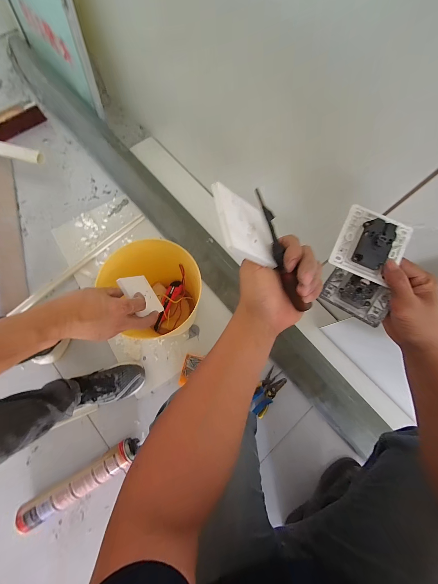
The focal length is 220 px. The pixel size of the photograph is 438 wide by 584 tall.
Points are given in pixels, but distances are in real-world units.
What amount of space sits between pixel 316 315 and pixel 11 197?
1.161 metres

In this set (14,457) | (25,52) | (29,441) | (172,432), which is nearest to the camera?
(172,432)

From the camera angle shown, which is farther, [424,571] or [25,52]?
[25,52]

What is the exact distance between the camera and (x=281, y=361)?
2.172 ft

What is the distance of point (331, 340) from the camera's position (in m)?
0.711

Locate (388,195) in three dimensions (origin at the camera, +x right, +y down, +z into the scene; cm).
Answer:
(27.6, -15.8, 36.1)

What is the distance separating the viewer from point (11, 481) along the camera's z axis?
0.591 metres

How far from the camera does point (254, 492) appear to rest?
0.320m

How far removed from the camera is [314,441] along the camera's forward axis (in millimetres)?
671

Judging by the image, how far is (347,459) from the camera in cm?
60.0

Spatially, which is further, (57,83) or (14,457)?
(57,83)

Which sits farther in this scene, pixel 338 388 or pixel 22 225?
pixel 22 225

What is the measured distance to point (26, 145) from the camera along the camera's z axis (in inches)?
32.90

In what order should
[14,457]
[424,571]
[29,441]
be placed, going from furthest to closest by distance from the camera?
[14,457] > [29,441] > [424,571]

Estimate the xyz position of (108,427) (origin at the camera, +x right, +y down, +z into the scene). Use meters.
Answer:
(-0.323, 0.395, 0.646)

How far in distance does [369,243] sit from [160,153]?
0.822 metres

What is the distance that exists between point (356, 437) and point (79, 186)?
1.216m

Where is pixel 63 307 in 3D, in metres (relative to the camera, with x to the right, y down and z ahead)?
(-0.199, 0.019, 0.283)

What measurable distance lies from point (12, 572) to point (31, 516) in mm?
164

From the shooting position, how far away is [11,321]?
23.6cm

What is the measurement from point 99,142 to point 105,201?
0.211m

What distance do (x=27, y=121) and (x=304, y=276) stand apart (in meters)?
1.216

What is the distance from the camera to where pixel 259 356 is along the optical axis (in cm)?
26.8
